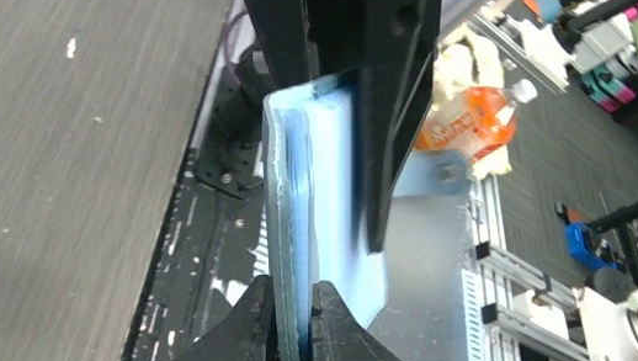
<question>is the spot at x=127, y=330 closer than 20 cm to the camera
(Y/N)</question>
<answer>N</answer>
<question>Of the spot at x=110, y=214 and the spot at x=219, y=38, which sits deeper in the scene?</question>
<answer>the spot at x=219, y=38</answer>
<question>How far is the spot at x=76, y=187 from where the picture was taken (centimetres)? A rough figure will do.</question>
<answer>approx. 50 cm</answer>
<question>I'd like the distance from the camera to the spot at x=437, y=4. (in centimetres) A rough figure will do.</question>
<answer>approx. 17 cm</answer>
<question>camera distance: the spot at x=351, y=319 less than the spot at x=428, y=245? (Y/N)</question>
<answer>Y</answer>
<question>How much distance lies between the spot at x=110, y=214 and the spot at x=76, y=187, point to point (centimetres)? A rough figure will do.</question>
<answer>approx. 4 cm</answer>
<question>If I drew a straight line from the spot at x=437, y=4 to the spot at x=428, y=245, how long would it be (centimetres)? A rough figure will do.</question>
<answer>approx. 66 cm</answer>
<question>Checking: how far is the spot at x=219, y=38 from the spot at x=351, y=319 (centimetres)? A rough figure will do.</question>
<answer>approx. 68 cm</answer>
